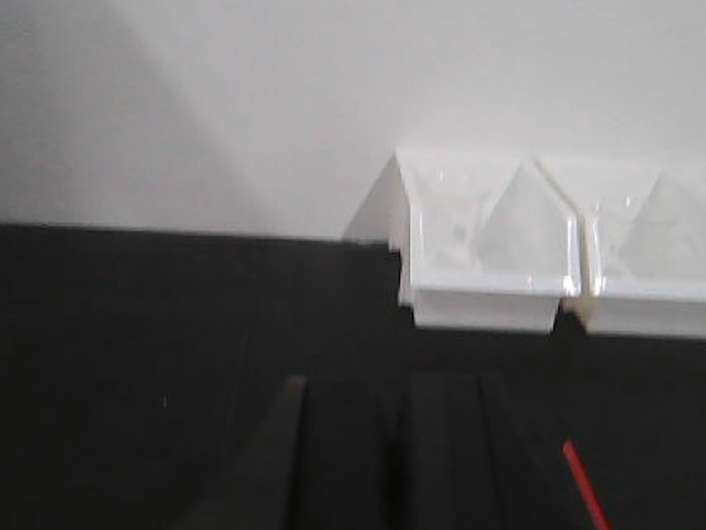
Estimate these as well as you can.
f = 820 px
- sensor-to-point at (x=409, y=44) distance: 842 mm
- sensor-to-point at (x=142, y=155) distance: 876 mm
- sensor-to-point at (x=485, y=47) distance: 847 mm
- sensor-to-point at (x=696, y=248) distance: 788 mm
